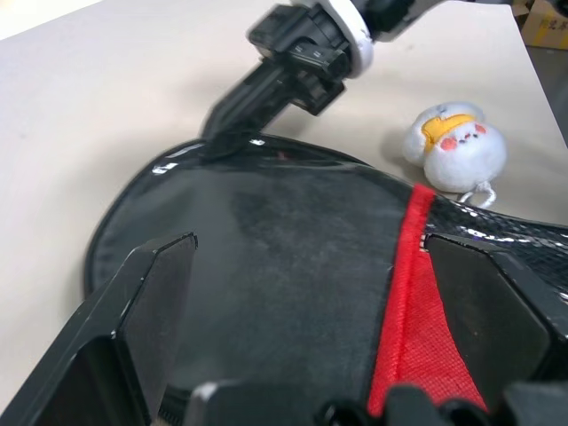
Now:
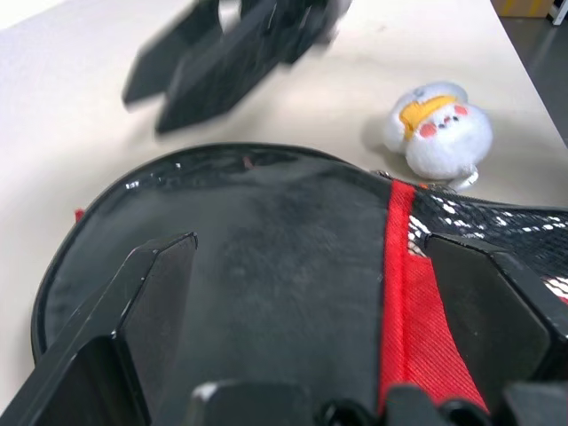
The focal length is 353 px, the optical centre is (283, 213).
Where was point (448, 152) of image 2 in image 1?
[466, 166]
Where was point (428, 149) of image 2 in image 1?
[447, 162]
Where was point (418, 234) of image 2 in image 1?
hidden
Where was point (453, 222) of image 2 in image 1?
[465, 230]
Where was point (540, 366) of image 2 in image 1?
on the gripper
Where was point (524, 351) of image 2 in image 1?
on the gripper
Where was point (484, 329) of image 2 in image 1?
on the gripper
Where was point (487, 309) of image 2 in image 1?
on the gripper
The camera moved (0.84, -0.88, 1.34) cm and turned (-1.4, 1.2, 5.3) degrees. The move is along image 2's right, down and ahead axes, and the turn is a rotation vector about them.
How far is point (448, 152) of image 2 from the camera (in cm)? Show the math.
Same point in image 1: (466, 166)
Lens distortion: small
With the camera's turn undone = (466, 166) rotated by (1.4, -1.2, -5.3) degrees = (452, 141)
Shift in y = 141 - 152 = -11 px
Pixels from centre = 141 - 213 = -72 px
Depth = (focal length · move down - pixels from centre · move ahead) / shift = (353 · (-0.88) - (-72) · 1.34) / (-11) = (-310.64 - (-96.48)) / (-11) = -214.16 / (-11) = 19.5 cm
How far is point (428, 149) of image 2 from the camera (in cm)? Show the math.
Same point in image 1: (447, 162)
Lens distortion: small
With the camera's turn undone = (447, 162) rotated by (1.4, -1.2, -5.3) degrees = (433, 139)
Shift in y = 139 - 149 = -10 px
Pixels from centre = 139 - 213 = -74 px
Depth = (focal length · move down - pixels from centre · move ahead) / shift = (353 · (-0.88) - (-74) · 1.34) / (-10) = (-310.64 - (-99.16)) / (-10) = -211.48 / (-10) = 21.1 cm
